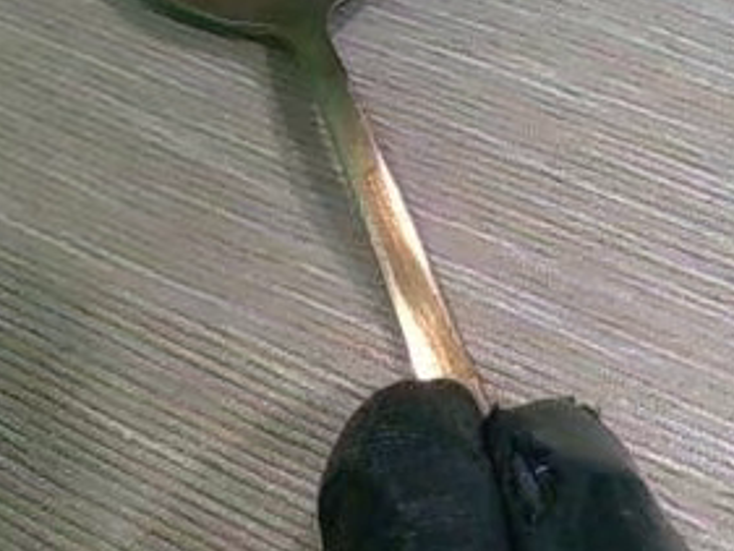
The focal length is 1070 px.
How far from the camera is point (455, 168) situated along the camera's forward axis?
0.13 m

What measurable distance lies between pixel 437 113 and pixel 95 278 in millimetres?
46

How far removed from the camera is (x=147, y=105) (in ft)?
0.45

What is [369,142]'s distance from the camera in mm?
128

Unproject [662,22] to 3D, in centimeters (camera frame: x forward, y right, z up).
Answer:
(13.7, 3.8, 3.2)

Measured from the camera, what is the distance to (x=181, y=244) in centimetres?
12.6

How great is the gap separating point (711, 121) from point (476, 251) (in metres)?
0.03

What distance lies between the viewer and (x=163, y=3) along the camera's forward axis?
0.14m

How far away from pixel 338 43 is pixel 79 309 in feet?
0.15

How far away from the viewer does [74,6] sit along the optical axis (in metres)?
0.14

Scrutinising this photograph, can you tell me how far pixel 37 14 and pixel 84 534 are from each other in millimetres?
71

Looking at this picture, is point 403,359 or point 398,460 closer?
point 398,460

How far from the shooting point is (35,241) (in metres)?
0.13

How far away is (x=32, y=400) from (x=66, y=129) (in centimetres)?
3.7

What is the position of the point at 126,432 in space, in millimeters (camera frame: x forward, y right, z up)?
(115, -26, -17)

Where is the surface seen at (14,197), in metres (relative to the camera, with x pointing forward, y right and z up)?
(0.131, -0.043, 0.009)

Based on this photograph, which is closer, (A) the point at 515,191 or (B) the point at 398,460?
(B) the point at 398,460

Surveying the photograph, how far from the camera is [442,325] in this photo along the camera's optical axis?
0.388 feet

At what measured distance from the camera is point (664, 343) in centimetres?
11.5

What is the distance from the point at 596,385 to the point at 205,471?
43 millimetres

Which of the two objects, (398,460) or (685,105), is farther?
(685,105)
